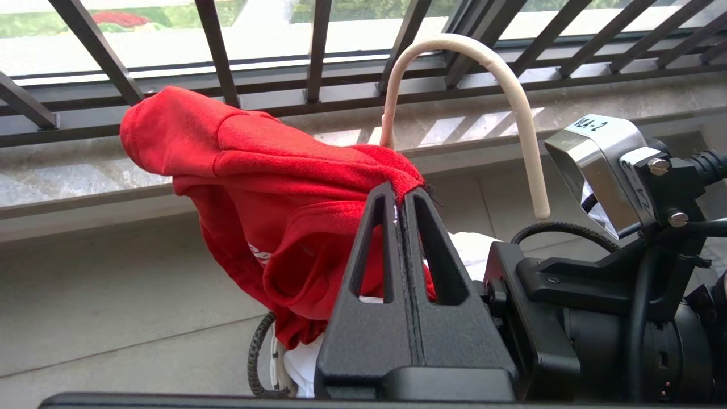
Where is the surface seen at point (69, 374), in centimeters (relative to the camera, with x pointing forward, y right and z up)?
(73.8, -60.1, -33.4)

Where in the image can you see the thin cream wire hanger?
[511,97]

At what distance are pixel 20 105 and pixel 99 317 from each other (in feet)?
1.554

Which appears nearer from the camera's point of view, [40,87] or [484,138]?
[40,87]

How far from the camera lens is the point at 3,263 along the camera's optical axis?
76.4cm

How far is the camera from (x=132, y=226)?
0.825 m

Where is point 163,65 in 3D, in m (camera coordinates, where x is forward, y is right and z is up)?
(0.612, -0.339, 0.241)

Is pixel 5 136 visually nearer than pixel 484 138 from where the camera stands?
Yes

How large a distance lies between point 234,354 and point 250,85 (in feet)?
1.863

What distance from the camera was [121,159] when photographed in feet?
2.021

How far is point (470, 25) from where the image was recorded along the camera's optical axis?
610 mm

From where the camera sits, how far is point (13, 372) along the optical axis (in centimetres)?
71.9

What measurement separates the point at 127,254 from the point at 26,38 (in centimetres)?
45.6

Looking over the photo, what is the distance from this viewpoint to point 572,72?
2.465 ft

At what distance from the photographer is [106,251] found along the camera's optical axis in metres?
0.809

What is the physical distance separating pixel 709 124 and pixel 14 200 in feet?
5.606

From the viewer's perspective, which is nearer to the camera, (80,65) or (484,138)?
(80,65)

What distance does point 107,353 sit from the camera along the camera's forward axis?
761mm
